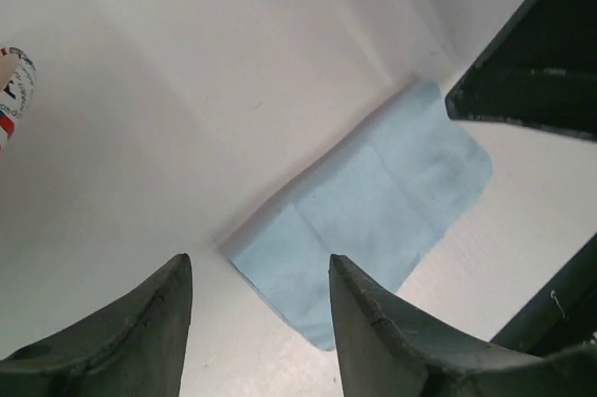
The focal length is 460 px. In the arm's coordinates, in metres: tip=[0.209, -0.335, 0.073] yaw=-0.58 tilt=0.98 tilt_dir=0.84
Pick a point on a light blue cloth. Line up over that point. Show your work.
Light blue cloth: at (372, 205)
Where the gripper would land: (232, 261)
Error right in the image ~ 0.071 m
Error up in the image ~ 0.027 m
Image right, in the arm's axes = (cos(yaw), sin(yaw)) = (cos(-0.58), sin(-0.58)) = (0.836, -0.548)
Image up, in the arm's axes = (-sin(yaw), cos(yaw)) = (0.548, 0.836)
Move = error right * image right + error up * image up = 0.071 * (0.836, -0.548) + 0.027 * (0.548, 0.836) = (0.074, -0.016) m
Target = tip + move = (0.209, -0.335) + (0.074, -0.016) = (0.283, -0.351) m
Length of the move = sqrt(0.074**2 + (-0.016)**2) = 0.076 m
Lined up before the move (within 0.02 m)? 0.076 >= 0.02, so no
